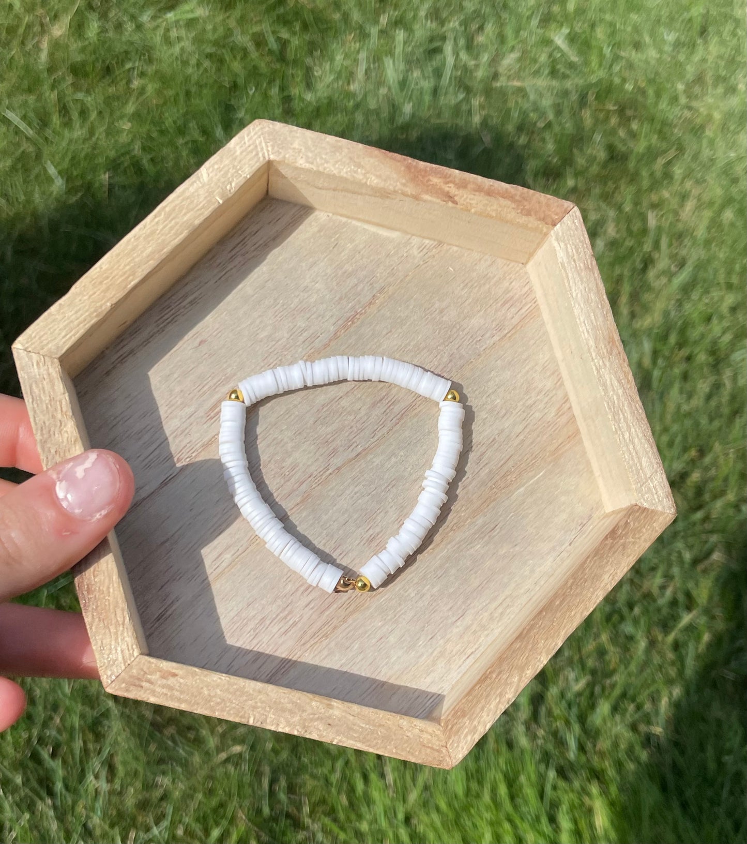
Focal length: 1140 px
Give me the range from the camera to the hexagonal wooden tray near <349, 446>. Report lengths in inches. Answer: 12.0 in
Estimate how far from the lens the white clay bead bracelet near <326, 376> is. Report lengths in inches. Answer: 11.9 in
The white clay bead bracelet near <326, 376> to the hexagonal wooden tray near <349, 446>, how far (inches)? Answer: 0.8 in
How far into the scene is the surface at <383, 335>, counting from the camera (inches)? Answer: 12.2 in
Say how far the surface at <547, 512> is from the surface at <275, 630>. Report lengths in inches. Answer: 3.1 in
